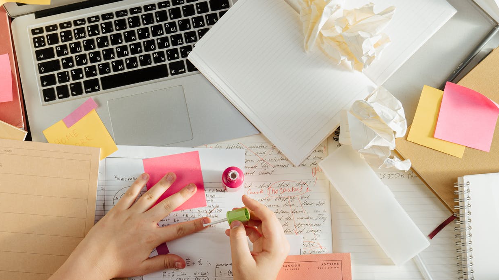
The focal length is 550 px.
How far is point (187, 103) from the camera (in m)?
0.735
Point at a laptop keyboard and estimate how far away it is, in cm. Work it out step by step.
Location: (124, 44)
Opposite edges: (38, 72), (229, 6)
Size in the image = sqrt((229 - 38)^2 + (72 - 6)^2) = 202 px
Actual size ≈ 27.2 cm
Depth = focal length * actual size / size in the image = 550 * 27.2 / 202 = 74.1 cm
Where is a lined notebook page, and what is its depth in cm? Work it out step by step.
Location: (276, 73)
Opposite edges: (223, 17), (331, 131)
Size in the image = sqrt((331 - 223)^2 + (131 - 17)^2) = 157 px
Actual size ≈ 20.7 cm
Depth = focal length * actual size / size in the image = 550 * 20.7 / 157 = 72.5 cm
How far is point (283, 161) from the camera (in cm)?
73.0
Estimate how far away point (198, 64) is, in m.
0.729
